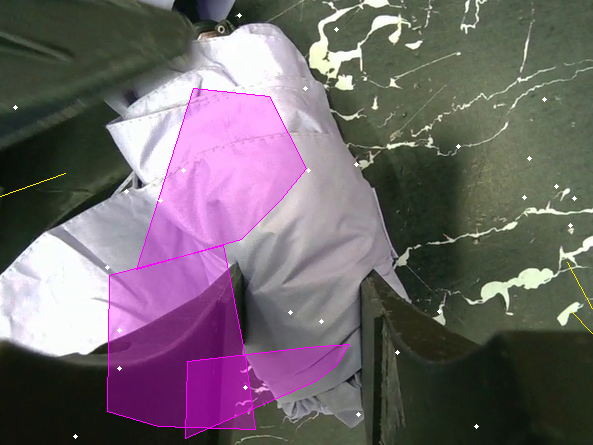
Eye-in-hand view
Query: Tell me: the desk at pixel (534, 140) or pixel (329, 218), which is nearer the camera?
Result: pixel (329, 218)
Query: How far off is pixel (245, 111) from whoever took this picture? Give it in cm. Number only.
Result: 12.9
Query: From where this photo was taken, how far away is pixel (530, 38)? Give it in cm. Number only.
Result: 14.2
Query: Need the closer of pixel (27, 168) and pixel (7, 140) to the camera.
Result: pixel (7, 140)
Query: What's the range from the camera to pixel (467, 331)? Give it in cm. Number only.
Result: 16.5
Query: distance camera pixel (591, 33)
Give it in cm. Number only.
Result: 13.5
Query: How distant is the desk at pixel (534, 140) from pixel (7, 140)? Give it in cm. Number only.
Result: 17.5
